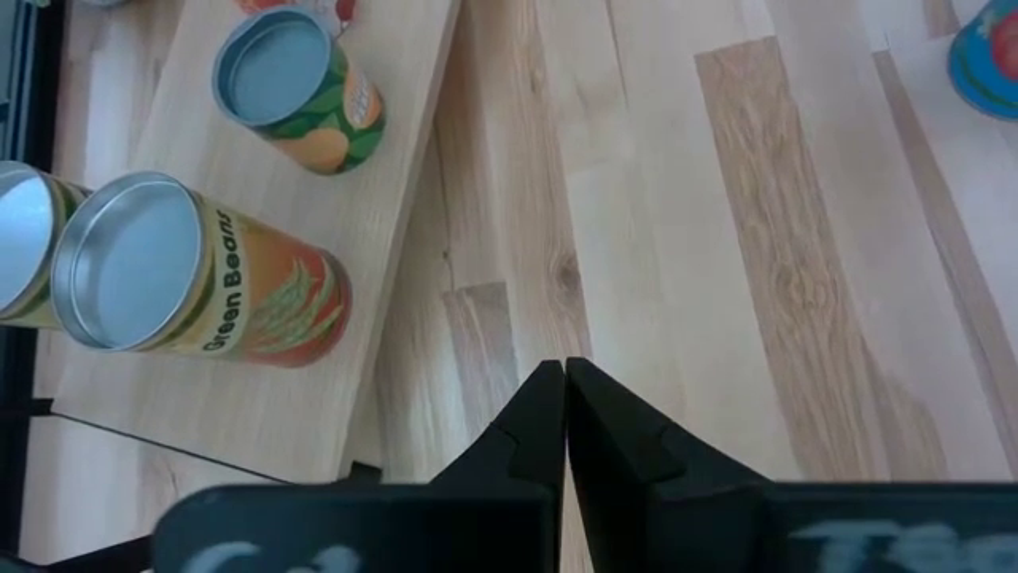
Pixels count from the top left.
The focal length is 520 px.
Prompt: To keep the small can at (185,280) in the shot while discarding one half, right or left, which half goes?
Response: right

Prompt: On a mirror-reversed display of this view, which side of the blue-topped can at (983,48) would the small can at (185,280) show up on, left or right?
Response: right

